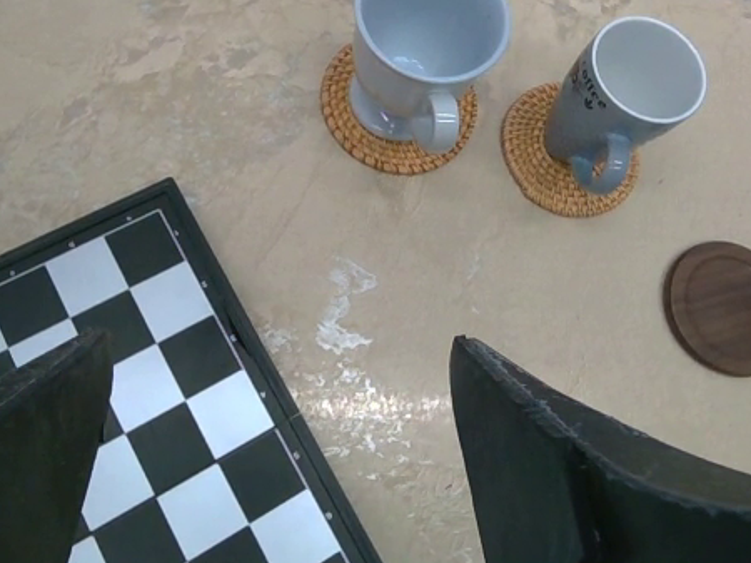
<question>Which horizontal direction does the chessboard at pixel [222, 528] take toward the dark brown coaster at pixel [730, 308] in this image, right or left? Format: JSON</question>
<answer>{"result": "right"}</answer>
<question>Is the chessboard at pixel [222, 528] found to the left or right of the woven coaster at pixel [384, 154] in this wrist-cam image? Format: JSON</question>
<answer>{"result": "left"}</answer>
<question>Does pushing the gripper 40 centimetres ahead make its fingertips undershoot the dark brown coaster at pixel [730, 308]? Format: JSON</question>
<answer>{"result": false}</answer>
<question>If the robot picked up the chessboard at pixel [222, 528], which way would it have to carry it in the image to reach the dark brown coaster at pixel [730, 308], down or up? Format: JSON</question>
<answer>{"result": "up"}</answer>
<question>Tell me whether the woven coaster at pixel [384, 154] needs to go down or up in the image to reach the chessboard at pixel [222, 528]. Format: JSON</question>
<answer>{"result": "down"}</answer>
